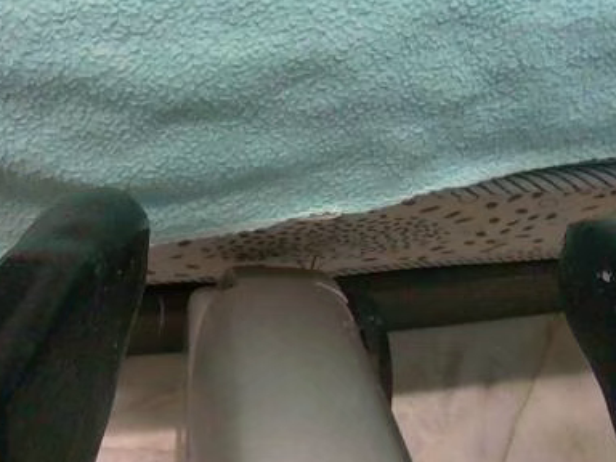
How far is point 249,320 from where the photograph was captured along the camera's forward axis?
0.24 metres

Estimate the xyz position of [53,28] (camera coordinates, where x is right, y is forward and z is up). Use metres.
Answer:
(-0.060, 0.152, 0.048)

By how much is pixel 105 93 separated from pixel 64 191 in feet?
0.10

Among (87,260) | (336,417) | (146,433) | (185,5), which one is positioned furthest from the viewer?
(146,433)

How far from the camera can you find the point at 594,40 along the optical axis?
0.18 meters

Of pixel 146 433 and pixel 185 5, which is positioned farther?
pixel 146 433

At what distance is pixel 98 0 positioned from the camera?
0.505 feet

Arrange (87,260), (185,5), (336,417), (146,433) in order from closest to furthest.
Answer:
(87,260) < (185,5) < (336,417) < (146,433)

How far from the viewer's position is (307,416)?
197 millimetres

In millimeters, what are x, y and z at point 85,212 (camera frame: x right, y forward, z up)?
(-30, 89, 3)

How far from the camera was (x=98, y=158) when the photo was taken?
0.16 meters

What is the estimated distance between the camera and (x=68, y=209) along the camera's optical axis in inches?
3.58

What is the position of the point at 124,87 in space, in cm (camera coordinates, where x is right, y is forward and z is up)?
(-4.5, 15.7, 3.5)

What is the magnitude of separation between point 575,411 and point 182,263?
453 mm

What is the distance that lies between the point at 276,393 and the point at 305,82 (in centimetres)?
9.7

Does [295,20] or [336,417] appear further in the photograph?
[336,417]

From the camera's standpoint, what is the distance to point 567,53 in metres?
0.18

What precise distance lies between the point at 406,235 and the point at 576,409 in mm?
401

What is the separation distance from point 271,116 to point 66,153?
0.171ft

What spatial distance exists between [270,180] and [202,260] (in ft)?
0.44

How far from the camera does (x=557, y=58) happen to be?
177mm

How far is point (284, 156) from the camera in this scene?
6.98 inches
